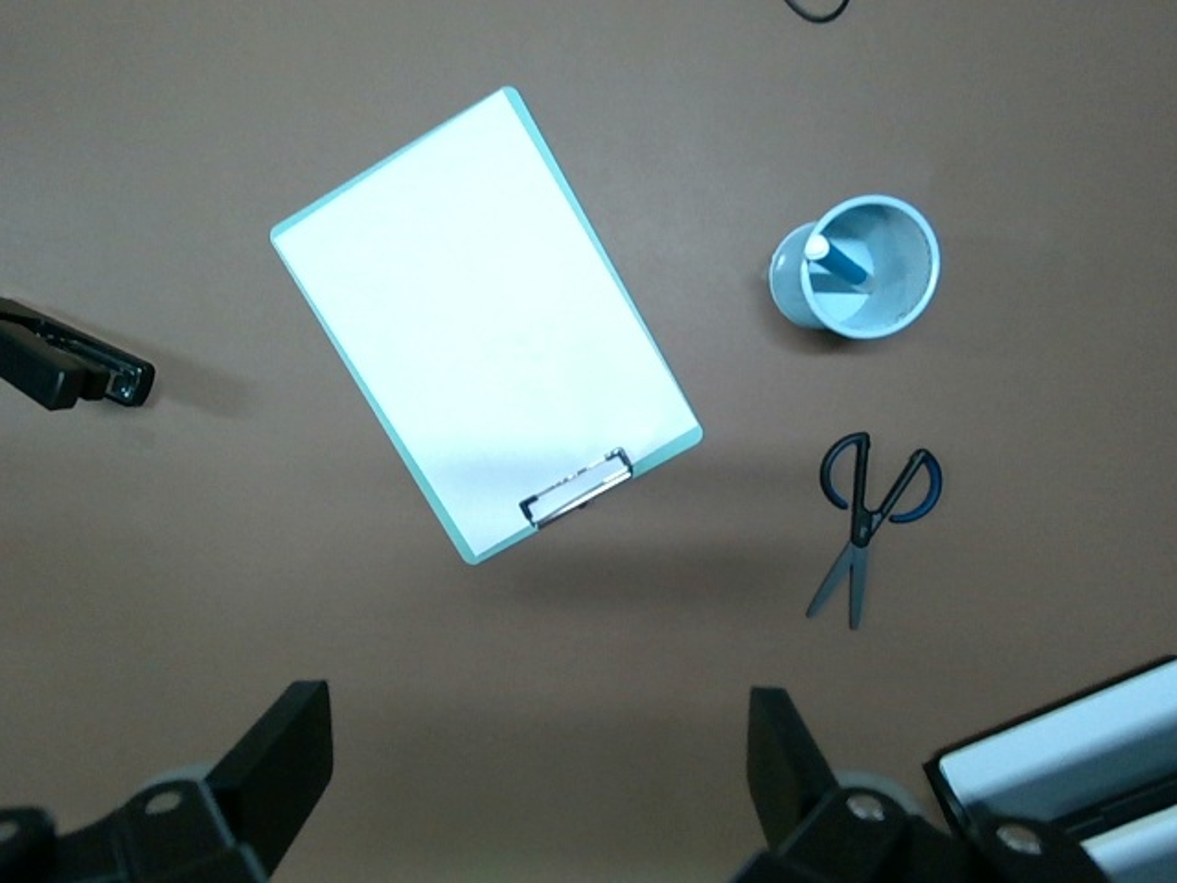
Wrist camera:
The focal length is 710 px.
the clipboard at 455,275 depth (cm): 55.4
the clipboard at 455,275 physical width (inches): 8.7
